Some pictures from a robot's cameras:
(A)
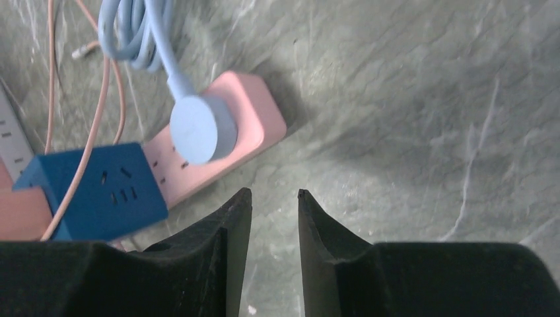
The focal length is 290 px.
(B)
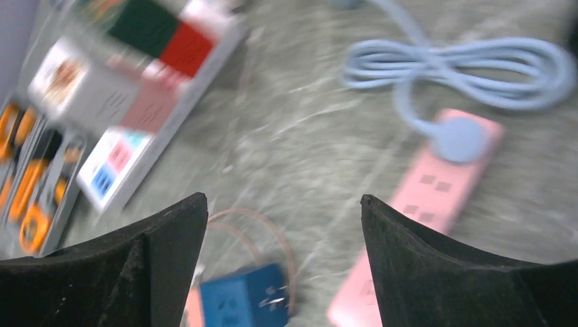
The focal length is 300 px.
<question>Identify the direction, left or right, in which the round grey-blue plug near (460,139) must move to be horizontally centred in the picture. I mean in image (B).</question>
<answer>left</answer>
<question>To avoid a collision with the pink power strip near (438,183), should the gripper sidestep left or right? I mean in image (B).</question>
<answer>left</answer>
